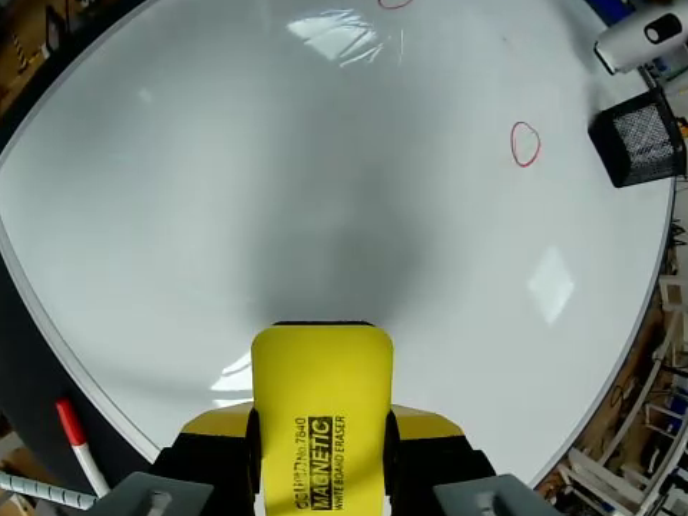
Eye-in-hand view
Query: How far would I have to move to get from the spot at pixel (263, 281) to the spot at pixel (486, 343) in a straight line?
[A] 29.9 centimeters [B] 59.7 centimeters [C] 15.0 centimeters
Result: [C]
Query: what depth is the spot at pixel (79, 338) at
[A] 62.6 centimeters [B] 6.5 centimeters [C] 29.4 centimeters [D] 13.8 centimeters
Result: [D]
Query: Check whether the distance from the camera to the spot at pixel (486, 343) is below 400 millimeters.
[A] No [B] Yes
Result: [B]
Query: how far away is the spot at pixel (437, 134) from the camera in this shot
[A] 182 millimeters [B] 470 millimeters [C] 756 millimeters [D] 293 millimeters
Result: [A]
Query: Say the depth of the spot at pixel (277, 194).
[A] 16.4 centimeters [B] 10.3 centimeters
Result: [A]
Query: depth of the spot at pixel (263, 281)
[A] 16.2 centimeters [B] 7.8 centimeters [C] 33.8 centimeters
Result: [A]
